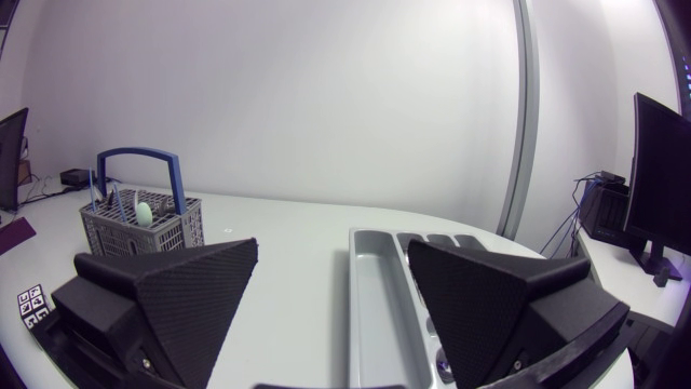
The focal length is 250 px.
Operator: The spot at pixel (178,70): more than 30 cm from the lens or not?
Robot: Yes
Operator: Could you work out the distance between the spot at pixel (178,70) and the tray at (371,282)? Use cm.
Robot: 92.1 cm
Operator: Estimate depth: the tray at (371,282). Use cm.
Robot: 39.8 cm
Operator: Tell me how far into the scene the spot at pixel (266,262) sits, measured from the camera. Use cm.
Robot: 43.5 cm
